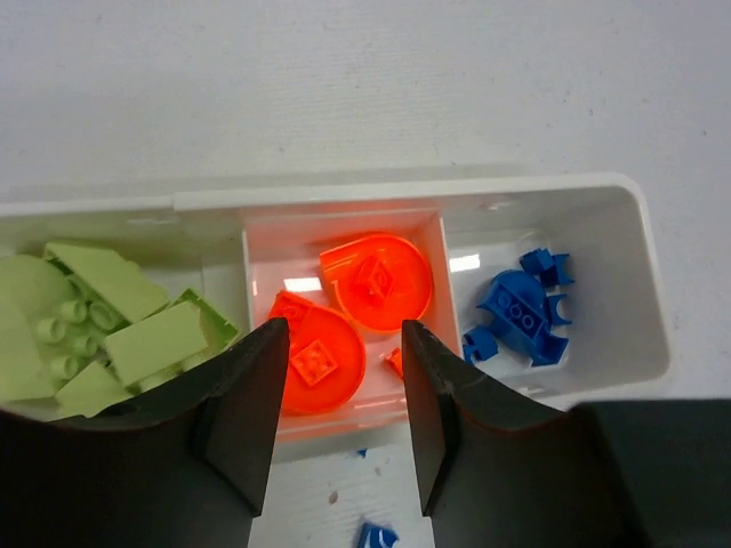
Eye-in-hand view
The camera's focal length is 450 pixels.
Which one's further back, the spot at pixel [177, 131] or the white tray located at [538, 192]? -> the spot at pixel [177, 131]
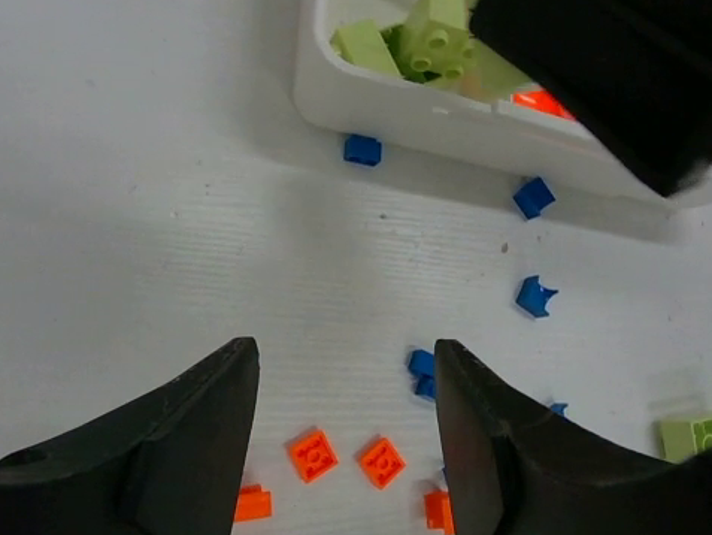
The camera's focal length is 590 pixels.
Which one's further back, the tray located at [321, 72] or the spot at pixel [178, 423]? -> the tray located at [321, 72]
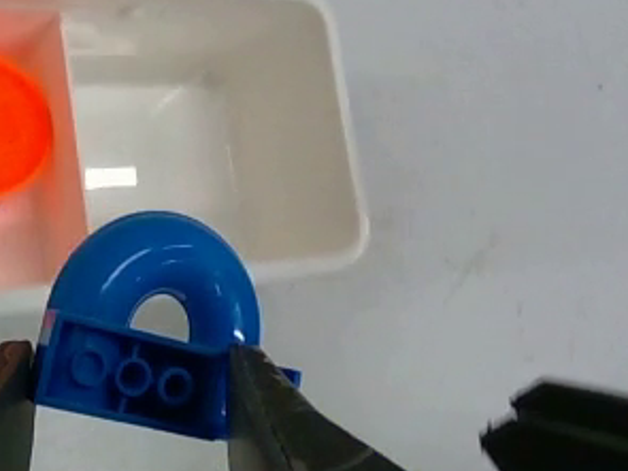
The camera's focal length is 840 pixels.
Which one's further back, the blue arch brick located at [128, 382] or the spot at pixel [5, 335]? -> the spot at pixel [5, 335]
